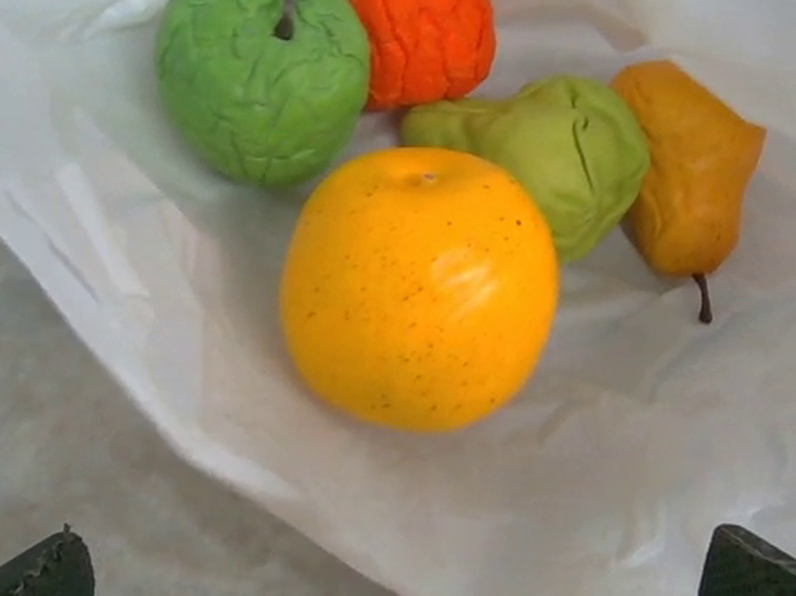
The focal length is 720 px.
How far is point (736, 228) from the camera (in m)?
0.245
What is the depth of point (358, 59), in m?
0.220
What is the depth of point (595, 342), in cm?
26.6
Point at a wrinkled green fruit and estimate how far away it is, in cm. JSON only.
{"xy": [266, 106], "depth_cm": 20.2}
